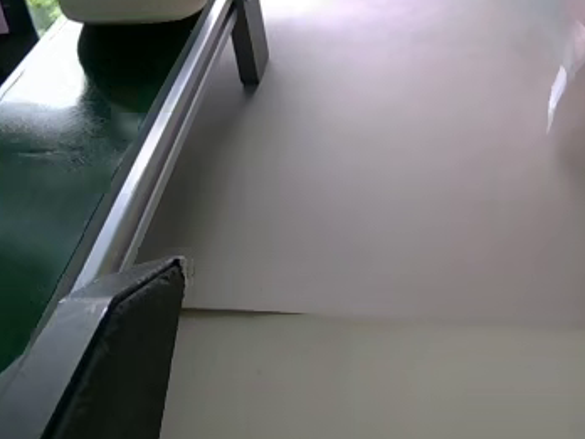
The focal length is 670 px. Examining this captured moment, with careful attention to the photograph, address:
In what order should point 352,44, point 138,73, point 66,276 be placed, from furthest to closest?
1. point 352,44
2. point 138,73
3. point 66,276

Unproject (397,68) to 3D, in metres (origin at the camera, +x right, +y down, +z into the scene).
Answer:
(0.069, -0.099, 0.430)

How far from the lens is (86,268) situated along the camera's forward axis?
0.212m

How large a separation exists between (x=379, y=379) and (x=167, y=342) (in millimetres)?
168

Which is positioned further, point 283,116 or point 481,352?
point 283,116

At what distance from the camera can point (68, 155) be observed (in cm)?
25.7

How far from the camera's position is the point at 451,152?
355 mm

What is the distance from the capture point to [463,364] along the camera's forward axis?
0.250 metres

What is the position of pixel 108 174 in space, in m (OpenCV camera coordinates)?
(-0.067, -0.016, 0.249)

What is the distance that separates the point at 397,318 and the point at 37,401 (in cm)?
21.9

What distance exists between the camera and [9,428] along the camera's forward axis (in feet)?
0.206

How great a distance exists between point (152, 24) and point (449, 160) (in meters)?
0.169

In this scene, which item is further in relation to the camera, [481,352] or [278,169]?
[278,169]

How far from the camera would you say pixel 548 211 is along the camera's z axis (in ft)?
1.019

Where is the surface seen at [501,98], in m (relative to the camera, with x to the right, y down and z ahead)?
(0.125, -0.073, 0.387)

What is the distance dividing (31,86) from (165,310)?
9.47 inches

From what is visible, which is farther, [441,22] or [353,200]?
[441,22]

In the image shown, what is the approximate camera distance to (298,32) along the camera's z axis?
19.06 inches

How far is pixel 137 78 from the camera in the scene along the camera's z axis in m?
0.303

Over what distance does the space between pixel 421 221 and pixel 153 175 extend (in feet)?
0.424

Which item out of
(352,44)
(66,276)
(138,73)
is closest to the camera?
(66,276)

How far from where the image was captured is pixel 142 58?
0.317m

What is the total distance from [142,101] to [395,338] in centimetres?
14.5
